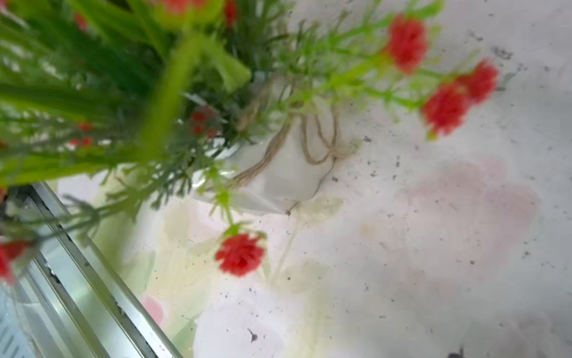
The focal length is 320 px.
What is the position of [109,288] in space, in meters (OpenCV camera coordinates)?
(-0.131, 0.076, 0.229)

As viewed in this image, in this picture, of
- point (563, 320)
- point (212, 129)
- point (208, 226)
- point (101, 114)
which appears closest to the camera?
point (101, 114)

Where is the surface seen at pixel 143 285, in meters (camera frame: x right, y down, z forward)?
(-0.101, 0.071, 0.220)

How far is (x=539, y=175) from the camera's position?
153mm

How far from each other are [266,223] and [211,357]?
0.085 meters

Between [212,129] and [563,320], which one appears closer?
[212,129]

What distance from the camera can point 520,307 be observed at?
144 millimetres

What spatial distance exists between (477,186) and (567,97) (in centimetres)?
5.7

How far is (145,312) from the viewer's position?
215 millimetres

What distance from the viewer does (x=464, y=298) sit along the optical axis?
152 mm

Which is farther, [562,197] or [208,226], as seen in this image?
[208,226]

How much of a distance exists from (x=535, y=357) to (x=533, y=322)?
1.4 cm

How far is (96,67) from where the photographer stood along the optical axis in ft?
0.218

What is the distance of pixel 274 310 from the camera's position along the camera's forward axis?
0.603 ft

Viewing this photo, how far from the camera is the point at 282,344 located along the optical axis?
7.02 inches

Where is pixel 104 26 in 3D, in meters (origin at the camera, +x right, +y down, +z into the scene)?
(-0.036, -0.028, 0.064)

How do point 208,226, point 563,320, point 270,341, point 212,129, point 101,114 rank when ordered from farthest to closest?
point 208,226, point 270,341, point 563,320, point 212,129, point 101,114

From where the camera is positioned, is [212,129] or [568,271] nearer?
[212,129]

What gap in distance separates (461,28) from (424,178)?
8.1 centimetres

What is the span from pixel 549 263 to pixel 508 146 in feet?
0.180

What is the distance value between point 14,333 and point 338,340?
267mm

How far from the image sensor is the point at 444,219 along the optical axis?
16.3 cm

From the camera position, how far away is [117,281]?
0.751ft
